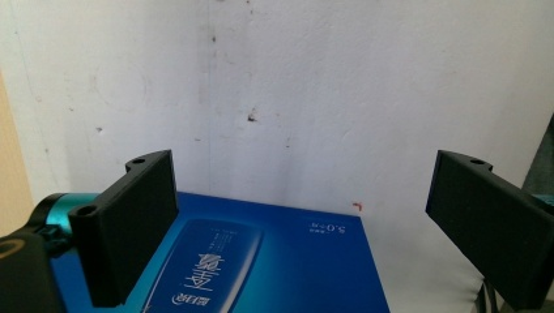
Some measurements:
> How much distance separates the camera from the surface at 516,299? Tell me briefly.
6.7 cm or so.
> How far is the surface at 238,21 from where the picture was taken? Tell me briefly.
It's about 23.8 cm away.
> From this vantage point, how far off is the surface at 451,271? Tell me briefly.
Estimated at 30.1 cm.
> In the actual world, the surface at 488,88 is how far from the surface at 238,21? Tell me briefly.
About 21.8 cm, straight-line.
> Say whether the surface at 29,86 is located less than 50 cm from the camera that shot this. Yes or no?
Yes
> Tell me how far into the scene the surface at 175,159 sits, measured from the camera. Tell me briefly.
The camera is 28.7 cm from the surface at 175,159.
